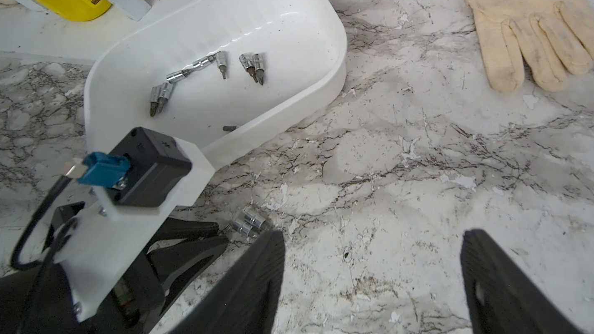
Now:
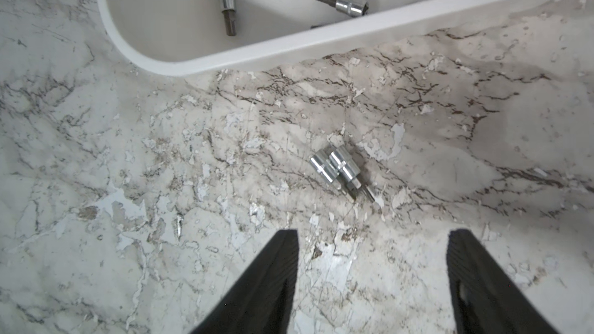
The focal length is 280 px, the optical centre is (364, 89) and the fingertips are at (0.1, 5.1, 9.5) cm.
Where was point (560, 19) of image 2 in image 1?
[347, 104]
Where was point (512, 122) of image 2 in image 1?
[339, 158]
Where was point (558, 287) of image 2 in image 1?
[384, 233]
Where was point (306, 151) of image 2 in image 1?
[231, 224]
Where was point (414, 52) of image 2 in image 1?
[284, 142]
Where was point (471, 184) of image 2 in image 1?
[328, 199]
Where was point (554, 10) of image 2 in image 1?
[344, 101]
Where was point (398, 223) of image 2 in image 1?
[294, 242]
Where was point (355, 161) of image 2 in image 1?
[262, 216]
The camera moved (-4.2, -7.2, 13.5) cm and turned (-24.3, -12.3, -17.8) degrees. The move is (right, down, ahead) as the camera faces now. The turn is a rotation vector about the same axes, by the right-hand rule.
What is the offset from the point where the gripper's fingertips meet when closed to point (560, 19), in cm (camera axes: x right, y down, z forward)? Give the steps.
In image 1: (347, 104)
Lens distortion: small
Corrected for the turn = (347, 104) rotated by (24.3, 12.3, 17.8) degrees = (424, -15)
Parallax in x = 424 - 560 = -136 px
Pixels from centre = 424 - 364 = 60 px
Depth = (focal length * move right - pixels from centre * move ahead) / parallax = (280 * (-4.2) - 60 * 13.5) / (-136) = (-1176 - 810) / (-136) = -1986 / (-136) = 14.6 cm
Right of the camera ≈ 10.2 cm
Down from the camera ≈ -3.4 cm
From the fingertips = (right, down, depth) - fingertips = (10.2, -3.4, 14.6) - (0.1, 5.1, 9.5) = (10.1, -8.5, 5.1) cm
If I closed now, would that point be between the fingertips? no
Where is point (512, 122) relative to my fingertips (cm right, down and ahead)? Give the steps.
In image 1: (339, 158)
Lens distortion: small
Corrected for the turn = (339, 158) rotated by (24.3, 12.3, 17.8) degrees = (398, 37)
Parallax in x = 398 - 512 = -114 px
Pixels from centre = 398 - 364 = 34 px
Depth = (focal length * move right - pixels from centre * move ahead) / parallax = (280 * (-4.2) - 34 * 13.5) / (-114) = (-1176 - 459) / (-114) = -1635 / (-114) = 14.3 cm
Right of the camera = (x - centre x) * depth / focal length = (512 - 364) * 14.3 / 280 = 7.6 cm
Down from the camera = (y - centre y) * depth / focal length = (122 - 89) * 14.3 / 280 = 1.7 cm
From the fingertips = (right, down, depth) - fingertips = (7.6, 1.7, 14.3) - (0.1, 5.1, 9.5) = (7.5, -3.4, 4.8) cm
If I closed now, would that point be between the fingertips? no
